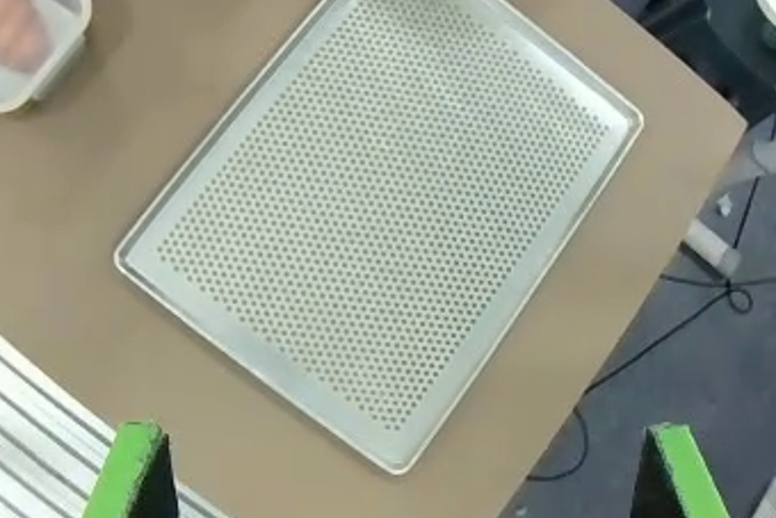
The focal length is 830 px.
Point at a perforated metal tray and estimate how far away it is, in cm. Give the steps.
Pixel: (373, 211)
Edge pixels: (251, 373), (524, 19)
Size in pixels = sqrt((524 - 251)^2 + (373 - 19)^2) = 447 px
Real size ≈ 40.6 cm
Depth = focal length * real size / size in pixels = 830 * 40.6 / 447 = 75.4 cm
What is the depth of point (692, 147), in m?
0.78
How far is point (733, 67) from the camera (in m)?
1.36
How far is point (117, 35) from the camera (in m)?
0.69
